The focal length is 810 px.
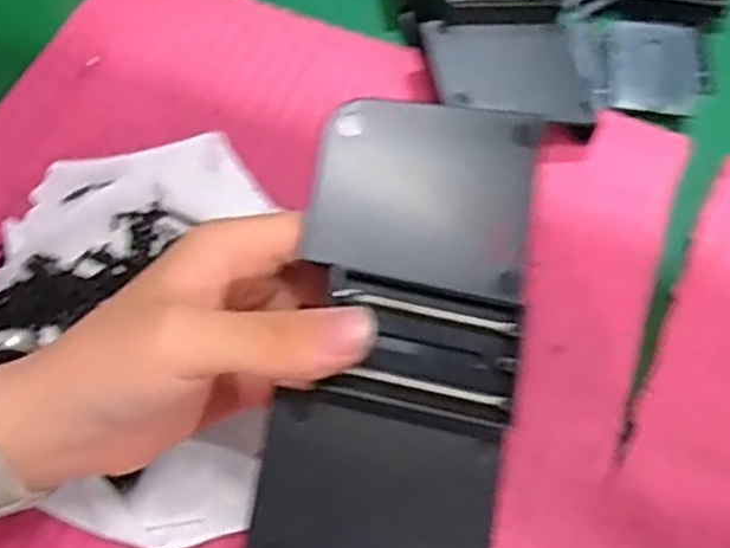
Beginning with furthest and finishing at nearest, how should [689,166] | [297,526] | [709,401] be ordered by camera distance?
[689,166] → [709,401] → [297,526]

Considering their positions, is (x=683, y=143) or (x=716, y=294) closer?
(x=716, y=294)

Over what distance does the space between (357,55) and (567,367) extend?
0.183 meters

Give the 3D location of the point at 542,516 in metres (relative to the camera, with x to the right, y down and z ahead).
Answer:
(0.061, 0.088, 0.328)

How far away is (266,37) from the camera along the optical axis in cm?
41.8

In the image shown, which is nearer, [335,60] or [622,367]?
[622,367]

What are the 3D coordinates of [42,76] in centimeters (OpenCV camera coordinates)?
(-16.9, -10.3, 39.1)

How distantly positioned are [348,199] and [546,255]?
0.135 metres

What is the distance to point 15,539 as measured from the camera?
0.301 metres

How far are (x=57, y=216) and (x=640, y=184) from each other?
10.65 inches

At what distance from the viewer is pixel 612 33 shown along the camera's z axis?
438mm

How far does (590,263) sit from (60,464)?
0.786 ft

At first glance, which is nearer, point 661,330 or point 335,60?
point 661,330

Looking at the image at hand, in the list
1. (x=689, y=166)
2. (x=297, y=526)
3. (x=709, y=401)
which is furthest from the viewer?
(x=689, y=166)

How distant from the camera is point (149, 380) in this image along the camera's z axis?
0.775ft

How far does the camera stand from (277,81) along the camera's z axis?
1.339 feet

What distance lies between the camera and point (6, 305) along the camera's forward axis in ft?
1.087

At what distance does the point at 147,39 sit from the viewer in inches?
16.08

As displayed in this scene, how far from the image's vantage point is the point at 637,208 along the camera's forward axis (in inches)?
15.60

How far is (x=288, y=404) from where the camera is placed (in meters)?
0.255

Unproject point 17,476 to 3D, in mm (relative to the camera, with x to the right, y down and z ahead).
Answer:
(-113, 66, 253)

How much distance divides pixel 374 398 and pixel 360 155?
79 millimetres

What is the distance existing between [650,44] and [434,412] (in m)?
0.269
